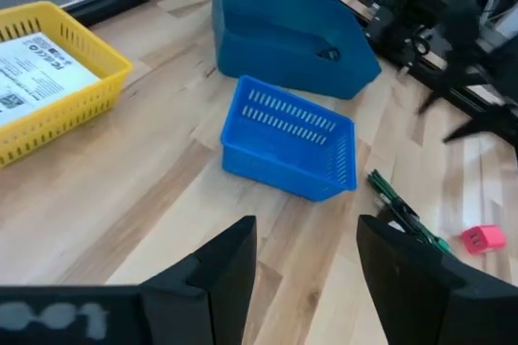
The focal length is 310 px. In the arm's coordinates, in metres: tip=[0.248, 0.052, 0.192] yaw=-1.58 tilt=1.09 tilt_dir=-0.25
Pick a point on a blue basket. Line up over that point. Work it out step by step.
Blue basket: at (287, 139)
Where the gripper would land: (196, 341)
Error right in the image: about 0.075 m
Error up in the image: about 0.247 m
Image right, in the arm's axes = (cos(yaw), sin(yaw)) = (cos(-1.58), sin(-1.58)) = (-0.009, -1.000)
Image up, in the arm's axes = (-sin(yaw), cos(yaw)) = (1.000, -0.009)
Move = error right * image right + error up * image up = 0.075 * (-0.009, -1.000) + 0.247 * (1.000, -0.009) = (0.246, -0.077) m
Target = tip + move = (0.248, 0.052) + (0.246, -0.077) = (0.494, -0.025) m
Distance to move = sqrt(0.246^2 + (-0.077)^2) = 0.258 m
Lined up to begin with (within 0.02 m)? 0.258 >= 0.02, so no
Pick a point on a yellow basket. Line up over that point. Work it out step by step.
Yellow basket: at (2, 25)
Where the gripper would land: (196, 341)
Error right in the image: about -0.231 m
Error up in the image: about 0.234 m
Image right, in the arm's axes = (cos(yaw), sin(yaw)) = (cos(-1.58), sin(-1.58)) = (-0.009, -1.000)
Image up, in the arm's axes = (-sin(yaw), cos(yaw)) = (1.000, -0.009)
Move = error right * image right + error up * image up = -0.231 * (-0.009, -1.000) + 0.234 * (1.000, -0.009) = (0.236, 0.229) m
Target = tip + move = (0.248, 0.052) + (0.236, 0.229) = (0.484, 0.281) m
Distance to move = sqrt(0.236^2 + 0.229^2) = 0.329 m
Lined up to begin with (within 0.02 m)? 0.329 >= 0.02, so no
